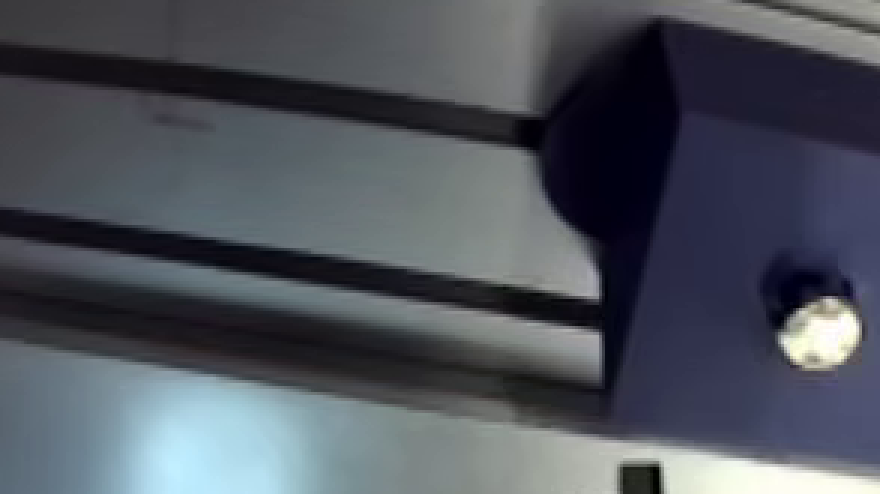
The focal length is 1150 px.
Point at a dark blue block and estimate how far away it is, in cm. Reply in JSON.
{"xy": [779, 249], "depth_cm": 23.1}
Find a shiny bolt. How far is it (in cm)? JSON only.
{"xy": [815, 330], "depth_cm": 23.1}
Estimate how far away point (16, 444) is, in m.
0.326
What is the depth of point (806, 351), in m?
0.233
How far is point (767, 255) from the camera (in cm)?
23.1
